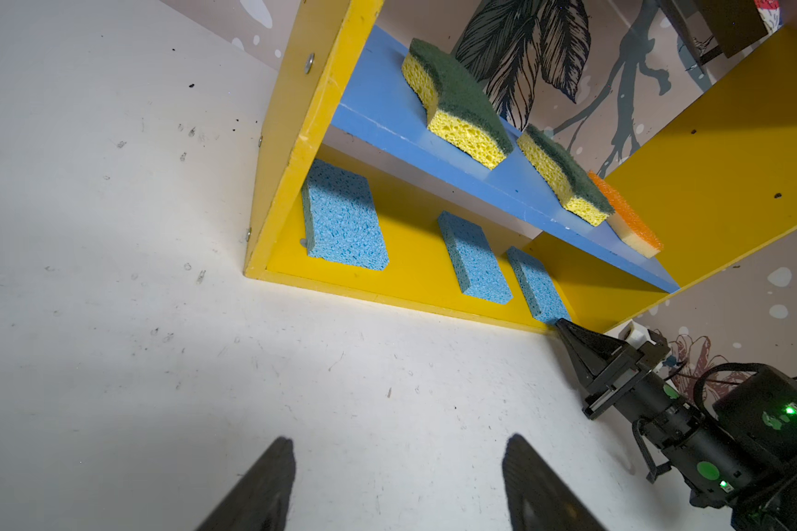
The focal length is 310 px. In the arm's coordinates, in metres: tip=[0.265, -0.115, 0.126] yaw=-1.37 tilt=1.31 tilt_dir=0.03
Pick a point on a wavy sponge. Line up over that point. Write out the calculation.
Wavy sponge: at (462, 118)
Where the gripper would land: (272, 522)
Offset right in the image ≈ 0.023 m
Offset up in the image ≈ 0.177 m
Image right, in the arm's axes = (cos(yaw), sin(yaw)) = (cos(-1.37), sin(-1.37)) = (0.199, -0.980)
Image up, in the arm's axes = (-sin(yaw), cos(yaw)) = (0.980, 0.199)
Move = offset right * image right + offset up * image up = 0.023 * (0.199, -0.980) + 0.177 * (0.980, 0.199) = (0.178, 0.013) m
New position = tip + move = (0.265, -0.115) + (0.178, 0.013) = (0.443, -0.102) m
Distance to move = sqrt(0.178^2 + 0.013^2) = 0.178 m
Already lined up (within 0.02 m)? 0.178 >= 0.02, so no
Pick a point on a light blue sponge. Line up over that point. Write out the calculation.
Light blue sponge: at (345, 237)
Where the gripper would land: (272, 522)
Offset right in the image ≈ 0.004 m
Offset up in the image ≈ 0.190 m
Image right, in the arm's axes = (cos(yaw), sin(yaw)) = (cos(-1.37), sin(-1.37)) = (0.199, -0.980)
Image up, in the arm's axes = (-sin(yaw), cos(yaw)) = (0.980, 0.199)
Move = offset right * image right + offset up * image up = 0.004 * (0.199, -0.980) + 0.190 * (0.980, 0.199) = (0.187, 0.034) m
New position = tip + move = (0.265, -0.115) + (0.187, 0.034) = (0.452, -0.081) m
Distance to move = sqrt(0.187^2 + 0.034^2) = 0.190 m
Already lined up (within 0.02 m)? 0.190 >= 0.02, so no
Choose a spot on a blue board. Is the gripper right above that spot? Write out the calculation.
Blue board: at (382, 114)
Where the gripper would land: (272, 522)
Offset right in the image ≈ -0.026 m, ignoring height (the point only appears right of the landing spot because of the viewpoint)
Offset up in the image ≈ 0.151 m
Image right, in the arm's axes = (cos(yaw), sin(yaw)) = (cos(-1.37), sin(-1.37)) = (0.199, -0.980)
Image up, in the arm's axes = (-sin(yaw), cos(yaw)) = (0.980, 0.199)
Move = offset right * image right + offset up * image up = -0.026 * (0.199, -0.980) + 0.151 * (0.980, 0.199) = (0.143, 0.056) m
New position = tip + move = (0.265, -0.115) + (0.143, 0.056) = (0.408, -0.059) m
Distance to move = sqrt(0.143^2 + 0.056^2) = 0.154 m
Lined up (within 0.02 m)? 0.154 >= 0.02, so no
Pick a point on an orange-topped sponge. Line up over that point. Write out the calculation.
Orange-topped sponge: at (625, 222)
Where the gripper would land: (272, 522)
Offset right in the image ≈ 0.293 m
Offset up in the image ≈ 0.265 m
Image right, in the arm's axes = (cos(yaw), sin(yaw)) = (cos(-1.37), sin(-1.37)) = (0.199, -0.980)
Image up, in the arm's axes = (-sin(yaw), cos(yaw)) = (0.980, 0.199)
Move = offset right * image right + offset up * image up = 0.293 * (0.199, -0.980) + 0.265 * (0.980, 0.199) = (0.318, -0.234) m
New position = tip + move = (0.265, -0.115) + (0.318, -0.234) = (0.583, -0.349) m
Distance to move = sqrt(0.318^2 + (-0.234)^2) = 0.395 m
Already lined up (within 0.02 m)? 0.395 >= 0.02, so no
